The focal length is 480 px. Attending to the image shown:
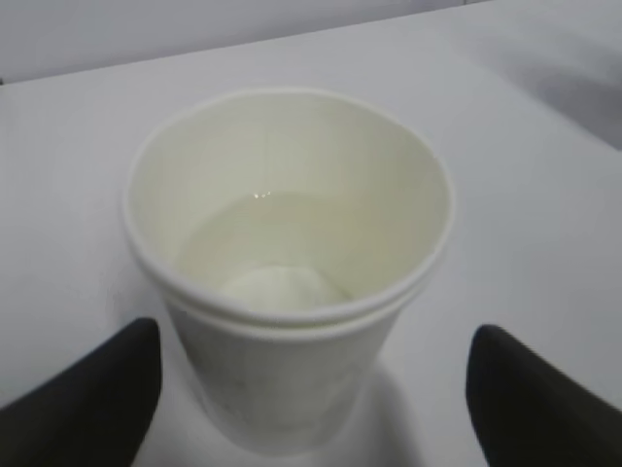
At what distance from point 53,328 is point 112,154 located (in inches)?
3.97

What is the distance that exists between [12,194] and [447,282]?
0.192 meters

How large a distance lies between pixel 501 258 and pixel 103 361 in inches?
6.90

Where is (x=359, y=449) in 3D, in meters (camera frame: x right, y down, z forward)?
(0.015, 0.070, 0.146)

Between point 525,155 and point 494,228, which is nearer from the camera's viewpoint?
point 494,228

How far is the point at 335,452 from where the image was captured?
0.474ft

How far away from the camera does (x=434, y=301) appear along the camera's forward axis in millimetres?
189

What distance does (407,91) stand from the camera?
0.310 metres

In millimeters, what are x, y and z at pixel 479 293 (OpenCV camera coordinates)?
(68, 30, 193)

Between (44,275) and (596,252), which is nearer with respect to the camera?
(44,275)

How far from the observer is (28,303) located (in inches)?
6.84

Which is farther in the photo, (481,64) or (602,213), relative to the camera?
(481,64)

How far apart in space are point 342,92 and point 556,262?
0.161 m

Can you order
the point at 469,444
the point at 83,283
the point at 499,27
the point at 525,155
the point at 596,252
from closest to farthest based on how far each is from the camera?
the point at 469,444
the point at 83,283
the point at 596,252
the point at 525,155
the point at 499,27

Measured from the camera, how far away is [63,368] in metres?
0.157

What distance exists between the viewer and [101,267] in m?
0.188

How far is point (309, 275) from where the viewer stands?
187 millimetres

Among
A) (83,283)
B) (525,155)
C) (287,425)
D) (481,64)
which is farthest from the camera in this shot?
(481,64)

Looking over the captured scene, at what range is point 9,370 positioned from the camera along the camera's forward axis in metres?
0.155

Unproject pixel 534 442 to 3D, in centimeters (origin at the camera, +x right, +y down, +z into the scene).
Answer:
(3.6, 3.6, 7.8)

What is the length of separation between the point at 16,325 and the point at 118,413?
0.113 m

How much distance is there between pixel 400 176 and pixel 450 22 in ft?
1.036

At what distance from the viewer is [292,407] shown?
0.119 meters
